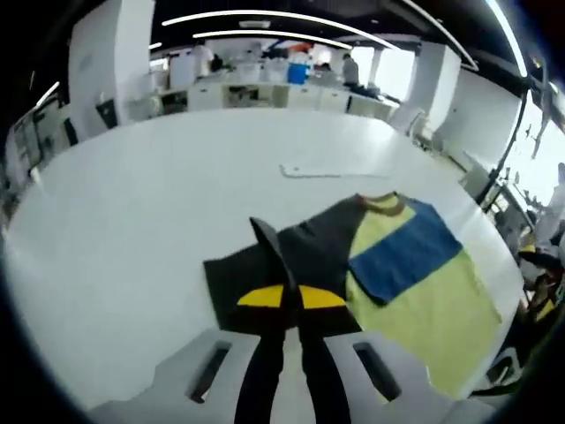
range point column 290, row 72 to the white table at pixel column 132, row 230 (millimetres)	2337
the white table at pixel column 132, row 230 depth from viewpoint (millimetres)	240
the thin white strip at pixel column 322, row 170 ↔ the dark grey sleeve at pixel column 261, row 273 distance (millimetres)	290
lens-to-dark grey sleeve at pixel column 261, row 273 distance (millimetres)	229
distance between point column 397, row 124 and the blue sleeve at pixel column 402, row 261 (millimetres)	2507
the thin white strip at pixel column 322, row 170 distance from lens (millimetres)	432
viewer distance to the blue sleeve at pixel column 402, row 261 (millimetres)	257
